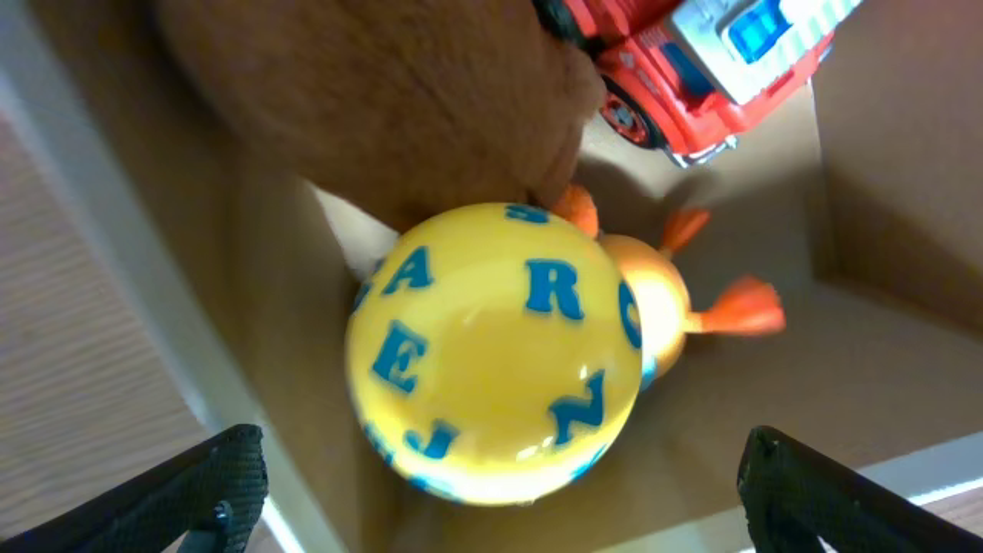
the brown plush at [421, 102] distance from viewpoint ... 9.8 cm
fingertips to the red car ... Right: 5.1 cm, then up: 6.7 cm, then forward: 5.8 cm
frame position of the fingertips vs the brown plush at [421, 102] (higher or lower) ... Lower
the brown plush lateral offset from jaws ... Left: 1.4 cm
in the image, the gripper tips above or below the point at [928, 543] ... Above
